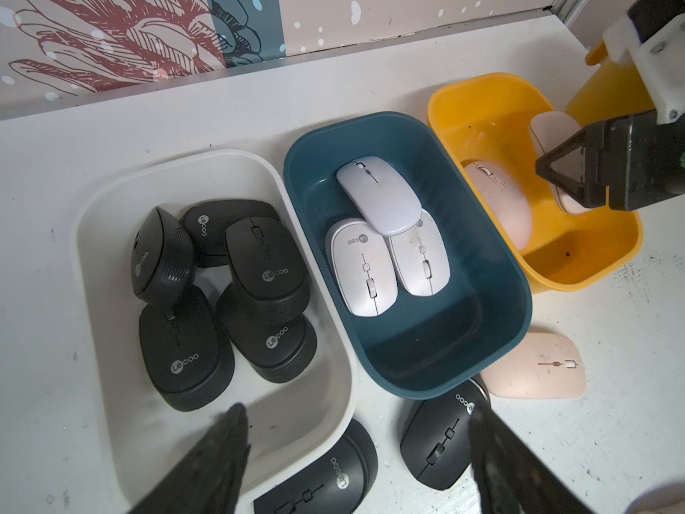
As seen in the frame, should the blue bin at (x=437, y=338) be carried up or down to reach the yellow bin at (x=483, y=109)? Up.
Toward which side of the picture must the yellow bin at (x=483, y=109) be pushed to come into line with the gripper? Left.
Looking at this photo, which direction (right or left) should the gripper shift to line up with the blue bin at (x=437, y=338)? Right.
